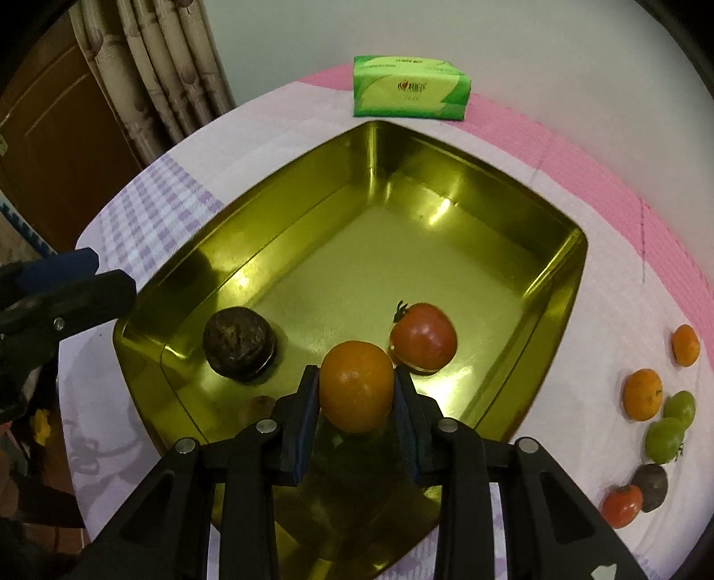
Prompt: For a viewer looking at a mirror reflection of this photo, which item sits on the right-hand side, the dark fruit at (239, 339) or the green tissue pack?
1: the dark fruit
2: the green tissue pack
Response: 1

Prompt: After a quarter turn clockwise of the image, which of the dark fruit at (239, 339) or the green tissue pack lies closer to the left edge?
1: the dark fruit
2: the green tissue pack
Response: 1

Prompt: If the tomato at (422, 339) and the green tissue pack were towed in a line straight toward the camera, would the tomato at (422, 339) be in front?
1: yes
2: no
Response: 1

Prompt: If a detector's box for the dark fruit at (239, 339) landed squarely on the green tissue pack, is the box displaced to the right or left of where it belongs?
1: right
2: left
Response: 1

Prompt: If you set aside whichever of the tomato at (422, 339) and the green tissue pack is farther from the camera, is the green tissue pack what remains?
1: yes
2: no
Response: 2

